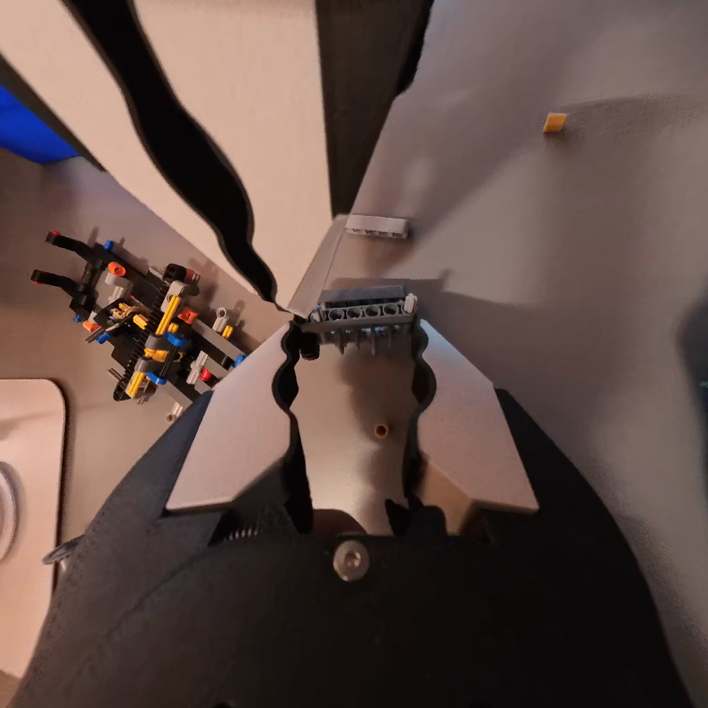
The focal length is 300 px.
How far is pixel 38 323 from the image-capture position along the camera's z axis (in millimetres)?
260

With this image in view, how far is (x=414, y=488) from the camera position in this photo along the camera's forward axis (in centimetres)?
7.4

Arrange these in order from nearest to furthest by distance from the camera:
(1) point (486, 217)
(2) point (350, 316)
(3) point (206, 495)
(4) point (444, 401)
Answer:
(3) point (206, 495)
(4) point (444, 401)
(2) point (350, 316)
(1) point (486, 217)

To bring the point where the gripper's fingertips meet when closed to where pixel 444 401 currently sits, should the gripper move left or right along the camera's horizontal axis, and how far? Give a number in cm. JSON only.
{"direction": "right", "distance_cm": 2.6}

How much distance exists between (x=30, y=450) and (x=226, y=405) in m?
0.286

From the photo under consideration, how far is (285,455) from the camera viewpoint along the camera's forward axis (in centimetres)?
7.1

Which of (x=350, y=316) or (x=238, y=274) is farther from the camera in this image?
(x=350, y=316)

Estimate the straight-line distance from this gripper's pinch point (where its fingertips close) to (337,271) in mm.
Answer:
47

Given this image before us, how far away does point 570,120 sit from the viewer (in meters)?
0.149

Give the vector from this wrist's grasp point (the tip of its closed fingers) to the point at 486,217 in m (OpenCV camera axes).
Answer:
(0.070, -0.057, 0.006)

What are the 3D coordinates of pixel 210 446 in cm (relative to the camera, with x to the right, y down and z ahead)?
(-3.6, 2.3, 7.3)

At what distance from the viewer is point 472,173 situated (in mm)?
162

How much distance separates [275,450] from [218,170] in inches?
2.89

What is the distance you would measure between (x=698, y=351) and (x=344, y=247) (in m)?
0.175

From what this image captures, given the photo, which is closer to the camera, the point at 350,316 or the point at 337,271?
the point at 350,316

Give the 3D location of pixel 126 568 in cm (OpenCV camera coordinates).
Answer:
(-3.9, 3.7, 5.2)

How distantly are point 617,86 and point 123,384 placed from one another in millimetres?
328

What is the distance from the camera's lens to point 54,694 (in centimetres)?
4.0

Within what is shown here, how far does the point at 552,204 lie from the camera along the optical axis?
0.488 ft

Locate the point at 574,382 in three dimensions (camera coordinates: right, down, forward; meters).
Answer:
(0.104, 0.013, 0.140)

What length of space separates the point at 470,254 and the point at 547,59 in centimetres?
10.8

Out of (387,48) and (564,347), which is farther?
(564,347)

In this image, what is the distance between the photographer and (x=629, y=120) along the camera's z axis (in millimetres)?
141

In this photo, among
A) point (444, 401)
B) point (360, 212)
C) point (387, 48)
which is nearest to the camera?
point (387, 48)

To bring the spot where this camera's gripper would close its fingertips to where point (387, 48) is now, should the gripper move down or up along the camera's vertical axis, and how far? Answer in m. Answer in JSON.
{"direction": "up", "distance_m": 0.022}

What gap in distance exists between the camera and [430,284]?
6.44 inches

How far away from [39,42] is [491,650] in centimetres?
11.5
